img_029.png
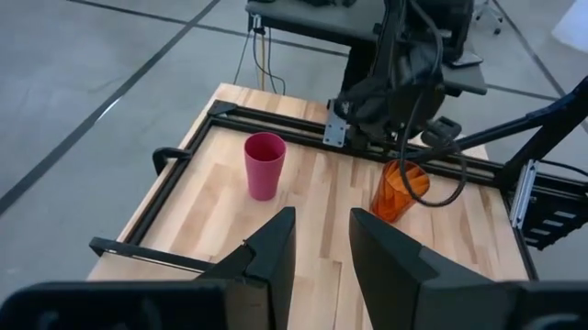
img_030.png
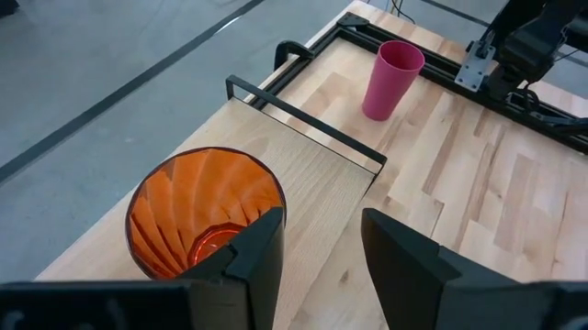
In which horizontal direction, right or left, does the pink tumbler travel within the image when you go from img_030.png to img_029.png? left
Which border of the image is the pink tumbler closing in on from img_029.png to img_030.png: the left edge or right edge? right edge
